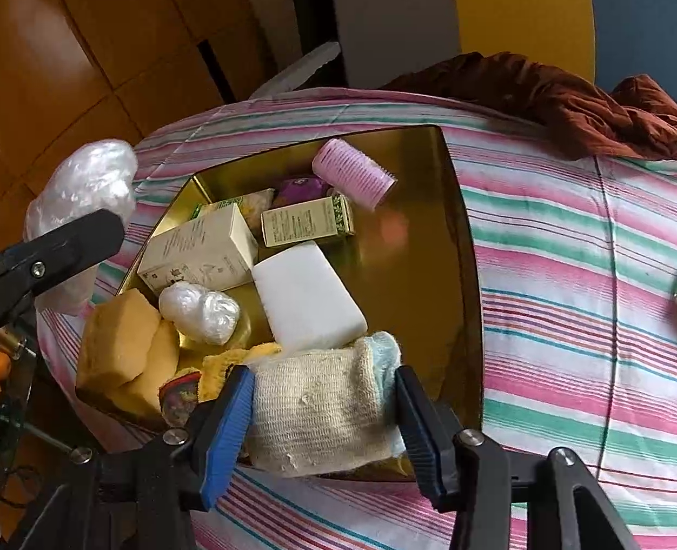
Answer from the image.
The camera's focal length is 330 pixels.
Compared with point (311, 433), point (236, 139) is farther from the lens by 39.1cm.
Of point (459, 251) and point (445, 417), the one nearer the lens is point (445, 417).
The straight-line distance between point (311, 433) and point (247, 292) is 17.7cm.
